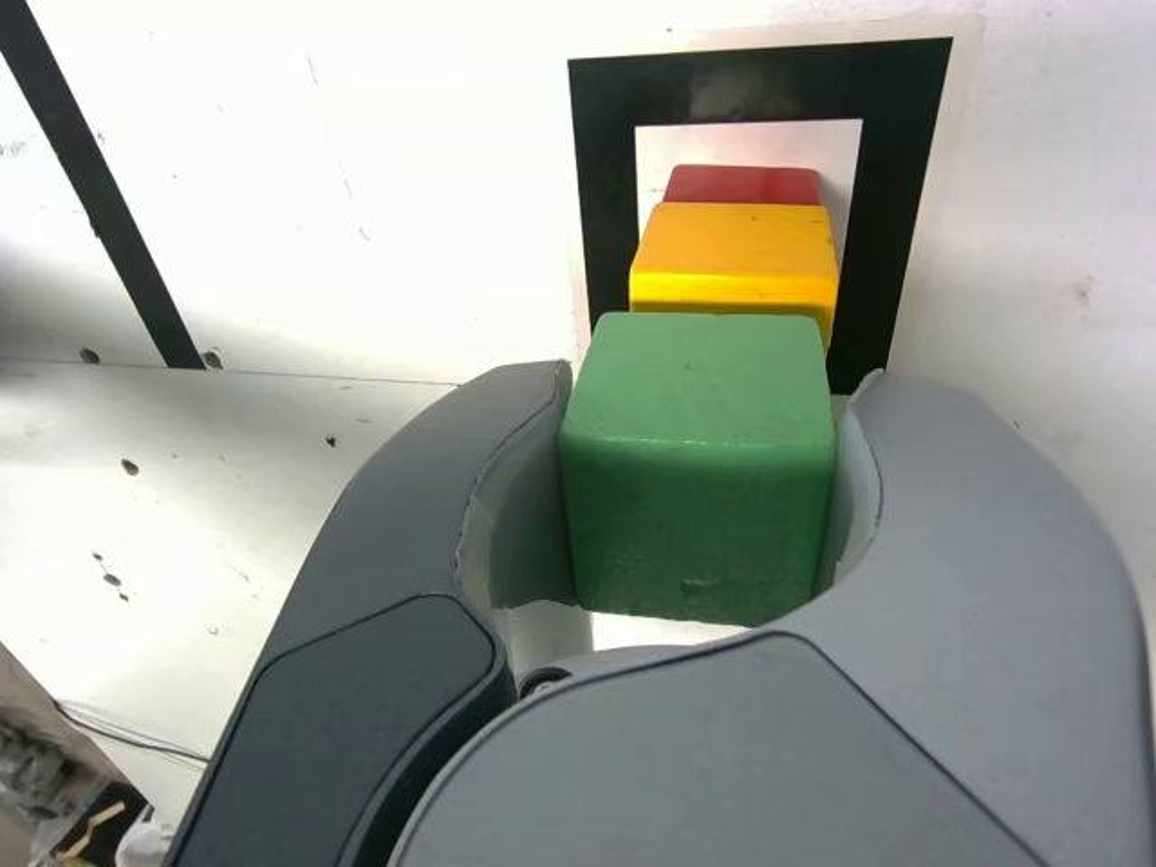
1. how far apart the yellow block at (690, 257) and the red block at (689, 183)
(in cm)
5.9cm
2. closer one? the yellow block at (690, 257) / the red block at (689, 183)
the yellow block
